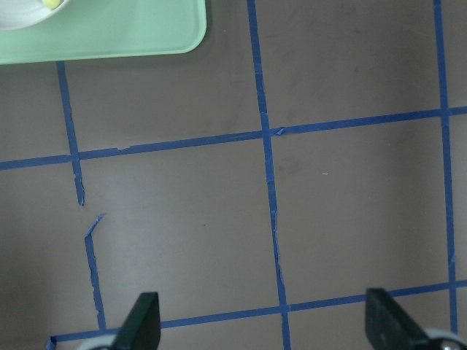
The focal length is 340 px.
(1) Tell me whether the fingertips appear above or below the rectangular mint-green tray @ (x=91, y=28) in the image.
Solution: below
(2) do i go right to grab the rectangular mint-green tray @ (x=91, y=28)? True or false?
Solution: false
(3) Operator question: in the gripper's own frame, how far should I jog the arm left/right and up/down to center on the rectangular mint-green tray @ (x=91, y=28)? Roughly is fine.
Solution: 19 centimeters to the left, 21 centimeters up
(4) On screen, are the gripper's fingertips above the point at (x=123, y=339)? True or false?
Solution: true
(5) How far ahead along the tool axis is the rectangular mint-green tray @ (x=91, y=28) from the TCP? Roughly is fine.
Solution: ~27 centimeters
